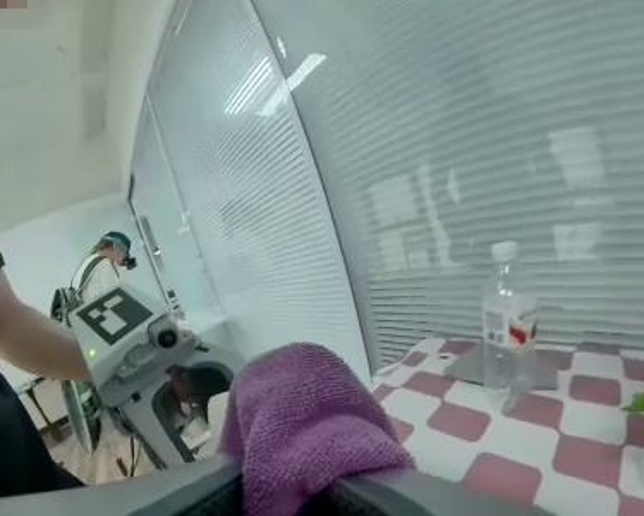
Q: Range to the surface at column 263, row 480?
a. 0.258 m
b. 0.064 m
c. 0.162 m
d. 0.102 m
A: b
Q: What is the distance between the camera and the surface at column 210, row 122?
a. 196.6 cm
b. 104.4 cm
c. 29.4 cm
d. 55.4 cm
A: b
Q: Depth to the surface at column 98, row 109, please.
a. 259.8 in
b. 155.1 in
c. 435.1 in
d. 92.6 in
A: d
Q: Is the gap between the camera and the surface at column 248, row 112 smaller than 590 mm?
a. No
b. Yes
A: a
